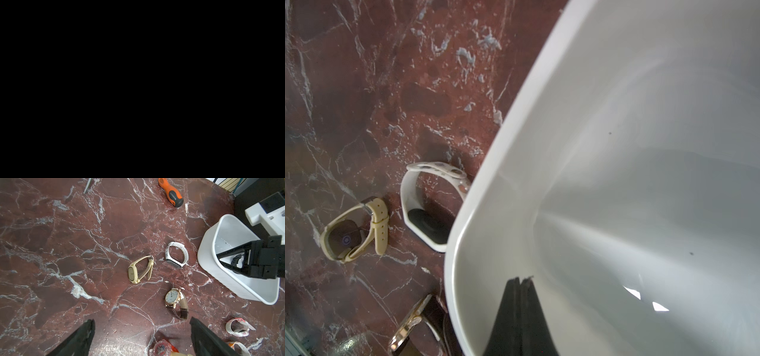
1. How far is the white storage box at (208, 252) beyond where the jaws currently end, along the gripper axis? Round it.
18 cm
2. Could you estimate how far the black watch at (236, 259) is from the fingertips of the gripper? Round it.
37 cm
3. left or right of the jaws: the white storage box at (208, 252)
Right
